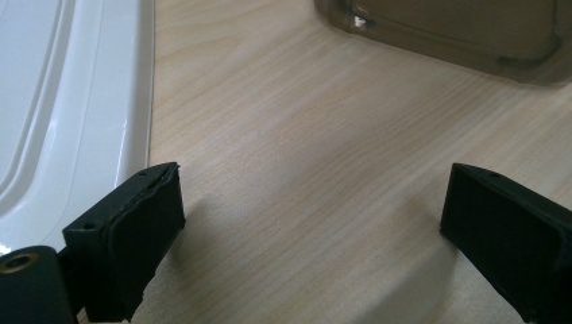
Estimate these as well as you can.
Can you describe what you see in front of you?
I see a pale wood-grain surface between my two black gripper fingers, with a glossy white item with a raised rim on the left and part of a brownish, see-through item at the top right.
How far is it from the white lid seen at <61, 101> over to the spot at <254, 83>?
3.2 in
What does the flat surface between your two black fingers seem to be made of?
Wood or wood-effect laminate
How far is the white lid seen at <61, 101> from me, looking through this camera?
4.8 in
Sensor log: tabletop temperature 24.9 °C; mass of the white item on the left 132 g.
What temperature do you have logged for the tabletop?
The tabletop temperature is logged as 24.9 °C.
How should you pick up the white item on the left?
Gently, by its raised edge
